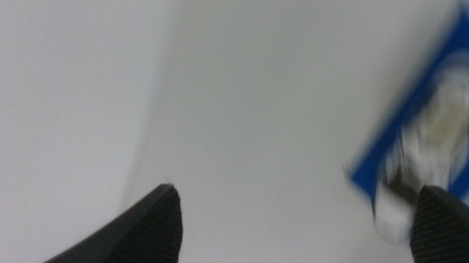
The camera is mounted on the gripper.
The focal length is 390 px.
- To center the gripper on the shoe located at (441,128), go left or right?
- right
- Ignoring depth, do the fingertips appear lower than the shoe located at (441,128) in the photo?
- yes
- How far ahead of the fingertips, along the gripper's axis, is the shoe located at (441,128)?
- 7 inches
